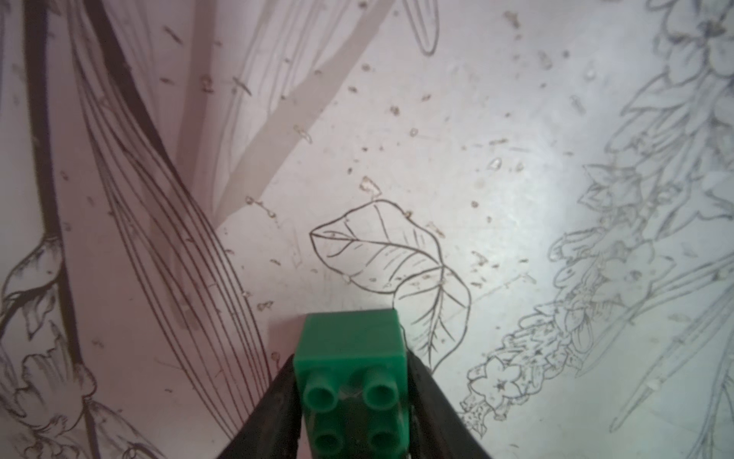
Input: Point (121, 409) — depth, in centimeters? Tell me briefly.
Output: It's roughly 10.7 centimeters from the lens.
Input: Please tell me the depth of point (169, 272) as seen from the camera. [centimeters] Tell me briefly.
Output: Approximately 8.7 centimeters.
Input: What is the depth value of point (96, 389), in centimeters? Tell me briefly.
Output: Point (96, 389) sits about 10.4 centimeters away.
Input: So is point (613, 96) further from the camera than 4 centimeters, would you say? (yes/no)
Output: Yes.
Input: Point (252, 218): more than 4 centimeters from the lens or not? (yes/no)
Output: Yes.
Input: distance camera point (652, 392)
[centimeters] Tell me briefly.
Output: It's about 9.4 centimeters away.
Input: What's the z-distance of point (335, 252) from the camera, in centimeters? Tell me briefly.
Output: 8.2 centimeters from the camera.
